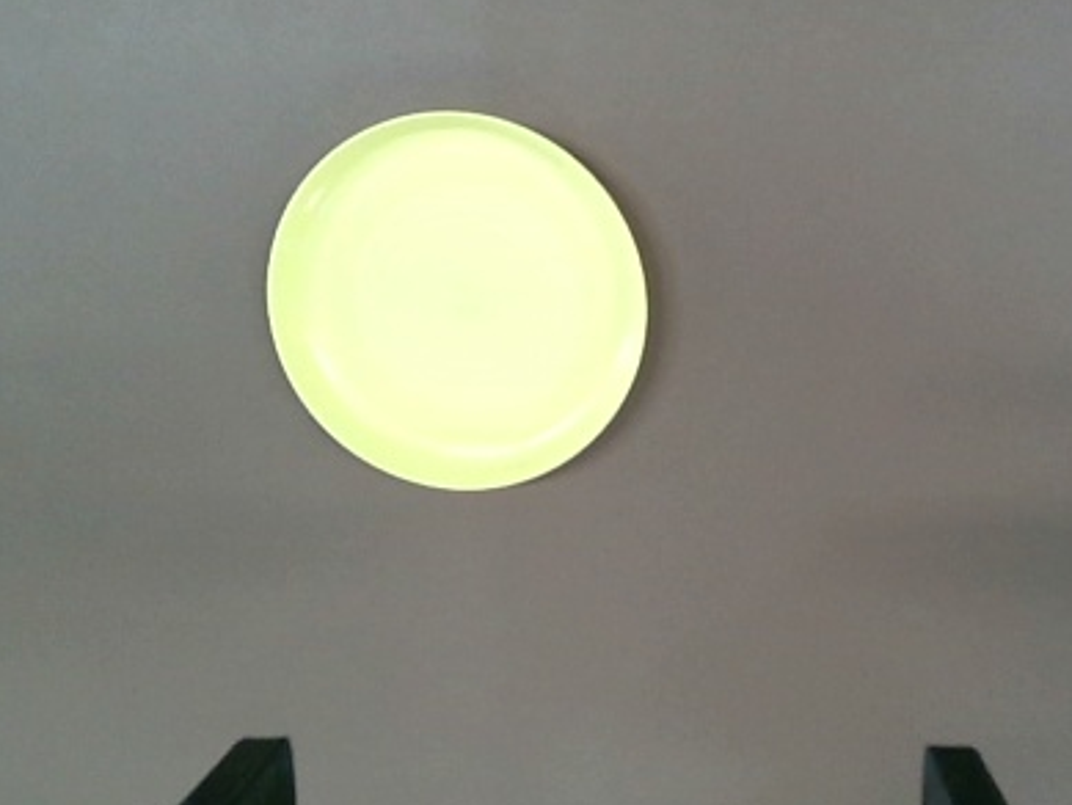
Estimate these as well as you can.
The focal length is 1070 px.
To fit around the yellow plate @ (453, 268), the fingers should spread 19 cm.
